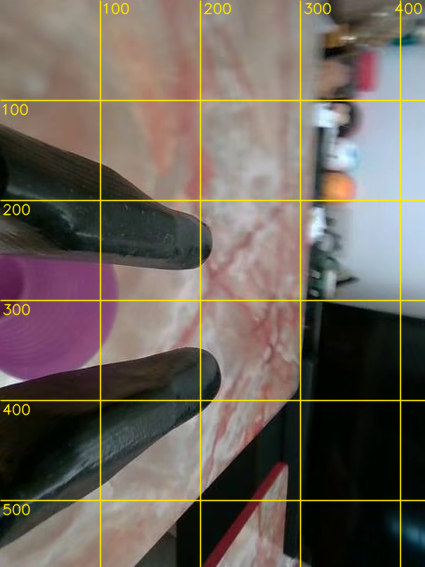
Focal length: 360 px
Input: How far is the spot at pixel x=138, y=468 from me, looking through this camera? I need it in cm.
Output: about 35.7 cm
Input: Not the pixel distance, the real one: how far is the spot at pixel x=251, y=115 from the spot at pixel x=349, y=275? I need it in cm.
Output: about 84.7 cm
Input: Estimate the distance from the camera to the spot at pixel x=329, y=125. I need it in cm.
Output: about 96.7 cm
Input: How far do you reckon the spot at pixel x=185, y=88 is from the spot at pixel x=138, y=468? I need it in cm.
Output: about 37.6 cm
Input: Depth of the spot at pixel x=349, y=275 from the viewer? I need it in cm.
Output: about 117.3 cm
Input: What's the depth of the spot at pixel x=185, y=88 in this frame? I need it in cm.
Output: about 34.3 cm
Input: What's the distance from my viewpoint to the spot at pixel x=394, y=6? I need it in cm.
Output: about 94.9 cm
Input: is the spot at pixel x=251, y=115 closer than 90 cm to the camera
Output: yes
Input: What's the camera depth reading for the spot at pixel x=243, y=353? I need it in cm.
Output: about 51.2 cm
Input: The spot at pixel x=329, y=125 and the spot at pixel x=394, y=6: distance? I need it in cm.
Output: about 34.9 cm
